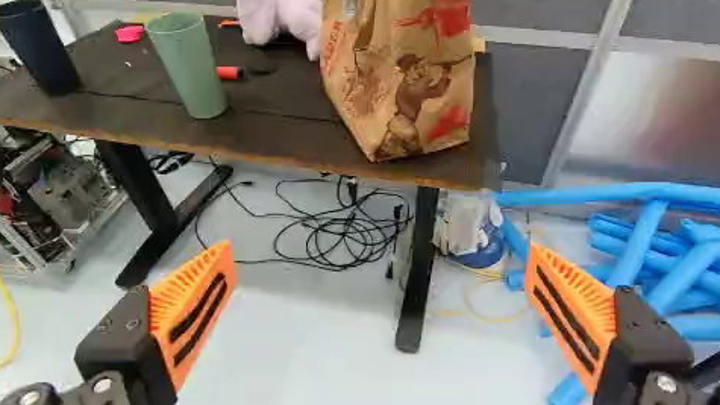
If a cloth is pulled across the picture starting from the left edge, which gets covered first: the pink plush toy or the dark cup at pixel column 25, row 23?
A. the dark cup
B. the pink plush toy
A. the dark cup
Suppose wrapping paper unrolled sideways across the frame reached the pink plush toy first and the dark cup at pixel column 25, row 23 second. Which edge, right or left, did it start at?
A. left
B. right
B. right
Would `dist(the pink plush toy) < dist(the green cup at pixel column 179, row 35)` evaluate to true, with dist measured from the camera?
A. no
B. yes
A. no
